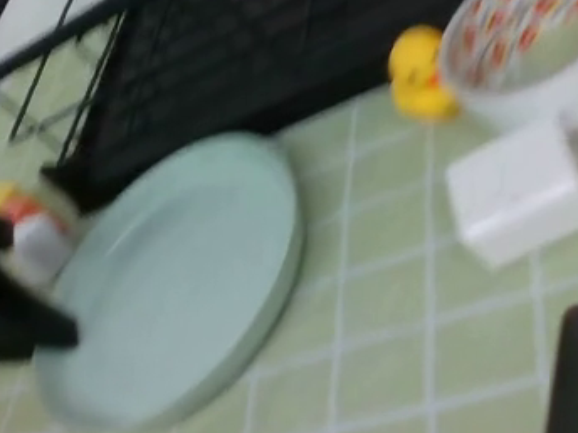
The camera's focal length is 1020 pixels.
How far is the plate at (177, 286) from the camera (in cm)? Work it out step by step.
Physical size ≈ 17.7 cm
Edge pixels: (81, 428), (271, 143)
Size in the image = √((271 - 81)² + (428 - 143)²) = 343 px
Distance = focal length · physical size / size in the image = 1020 · 17.7 / 343 = 52.6 cm
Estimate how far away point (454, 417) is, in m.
0.39
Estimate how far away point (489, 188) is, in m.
0.41
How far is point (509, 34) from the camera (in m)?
0.49
